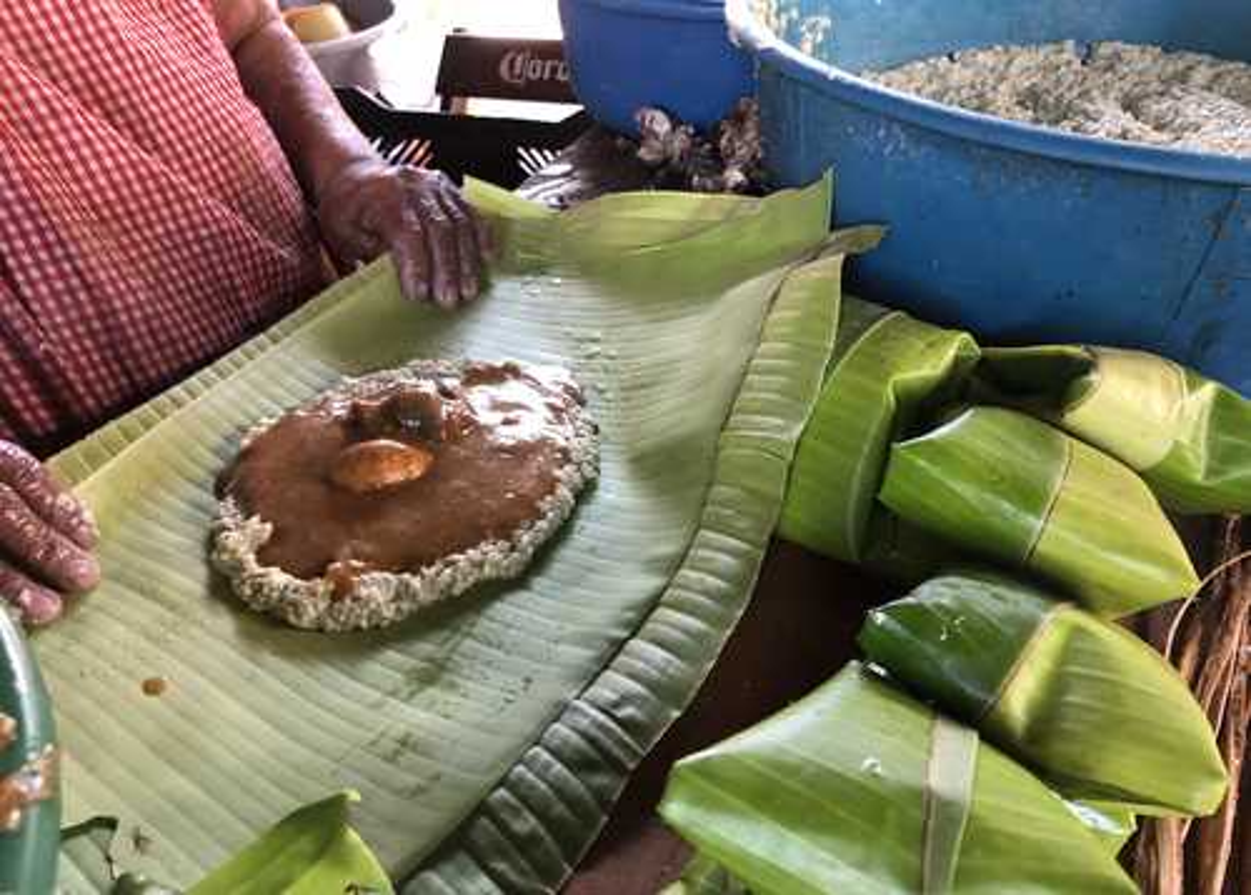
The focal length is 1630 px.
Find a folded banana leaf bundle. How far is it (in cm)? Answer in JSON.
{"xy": [1054, 691], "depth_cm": 77.1}
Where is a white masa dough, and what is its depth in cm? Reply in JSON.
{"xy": [394, 586], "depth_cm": 90.4}
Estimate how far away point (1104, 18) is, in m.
1.18
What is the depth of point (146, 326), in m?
1.13
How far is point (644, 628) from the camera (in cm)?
85.9
